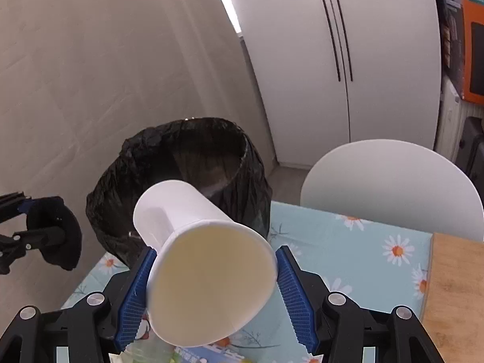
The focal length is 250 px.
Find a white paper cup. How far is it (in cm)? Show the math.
Pixel: (214, 271)
Opposite edges: (151, 268), (271, 248)
Span in the image = √((271 - 151)² + (268 - 248)²) = 122 px
Actual span ≈ 5.2 cm
Distance = focal length × actual span / span in the image = 250 × 5.2 / 122 = 10.7 cm
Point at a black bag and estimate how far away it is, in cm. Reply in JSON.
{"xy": [210, 154], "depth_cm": 41.9}
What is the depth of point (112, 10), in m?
0.582
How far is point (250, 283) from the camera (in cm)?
11.3
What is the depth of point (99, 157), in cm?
68.3
